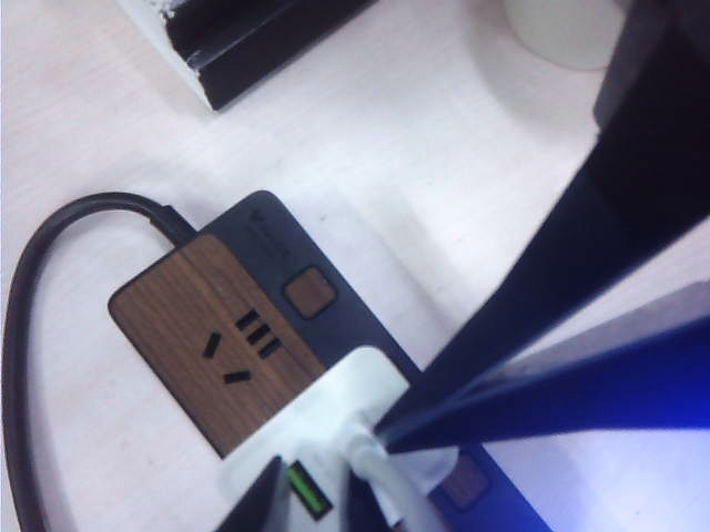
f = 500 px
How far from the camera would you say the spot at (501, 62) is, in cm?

23.7 cm.

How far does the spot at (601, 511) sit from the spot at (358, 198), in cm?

16.8 cm.

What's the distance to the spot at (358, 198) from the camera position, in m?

0.221 m.

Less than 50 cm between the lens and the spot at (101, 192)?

Yes.

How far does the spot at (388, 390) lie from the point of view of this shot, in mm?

113 mm.

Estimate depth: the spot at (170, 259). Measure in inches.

7.0 in.

